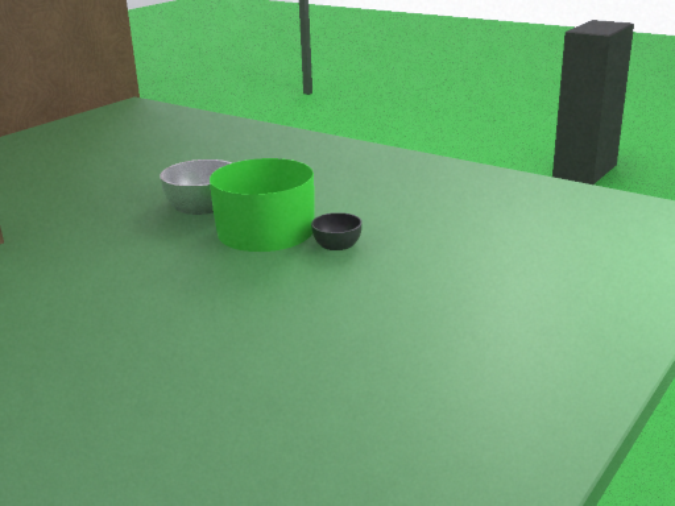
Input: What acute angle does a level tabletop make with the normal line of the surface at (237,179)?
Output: 1 deg.
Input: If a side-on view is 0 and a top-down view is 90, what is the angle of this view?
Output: 26 deg.
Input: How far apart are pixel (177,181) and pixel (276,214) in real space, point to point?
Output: 233 millimeters.
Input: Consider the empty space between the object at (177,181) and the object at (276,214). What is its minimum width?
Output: 20 millimeters.
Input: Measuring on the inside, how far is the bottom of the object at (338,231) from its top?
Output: 24 millimeters.
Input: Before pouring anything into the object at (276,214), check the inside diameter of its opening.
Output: 120 millimeters.
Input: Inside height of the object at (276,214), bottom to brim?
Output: 68 millimeters.
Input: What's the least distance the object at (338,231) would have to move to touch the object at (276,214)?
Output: 6 millimeters.
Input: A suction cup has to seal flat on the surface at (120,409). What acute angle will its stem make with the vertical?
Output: 0 deg.
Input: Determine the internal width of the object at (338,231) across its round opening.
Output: 55 millimeters.
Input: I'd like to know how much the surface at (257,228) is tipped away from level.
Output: 88 deg.
